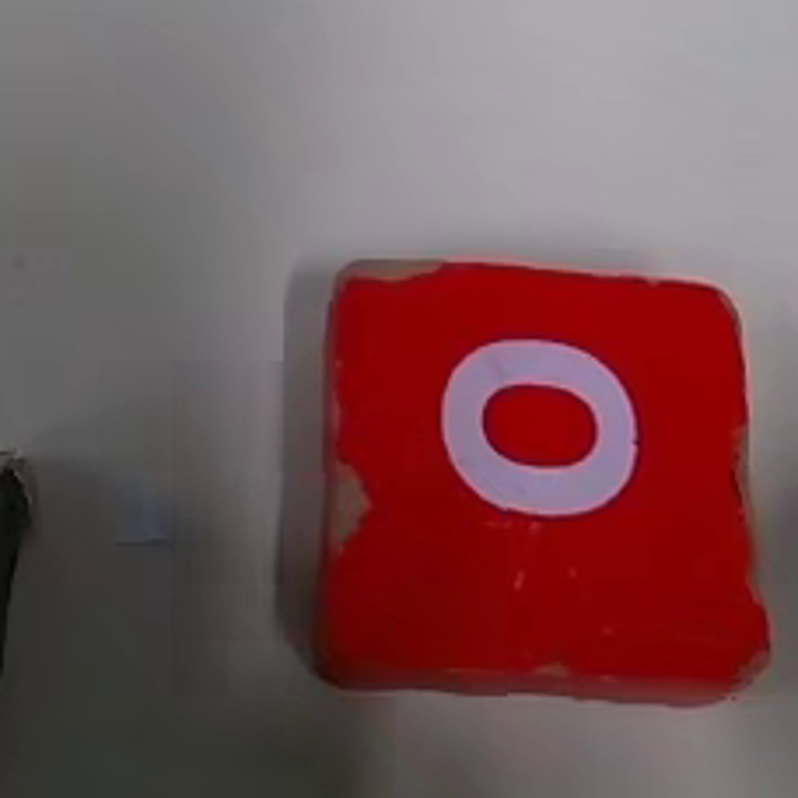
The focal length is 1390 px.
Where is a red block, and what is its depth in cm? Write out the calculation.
Position in the image: (537, 523)
Endpoints: (541, 686), (557, 270)
Span in the image = √((557 - 541)² + (686 - 270)²) = 416 px
Physical span ≈ 3.1 cm
Depth = focal length · physical span / span in the image = 1390 · 3.1 / 416 = 10.4 cm
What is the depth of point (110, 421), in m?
0.103
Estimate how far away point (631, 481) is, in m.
0.100
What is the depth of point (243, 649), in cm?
9.9
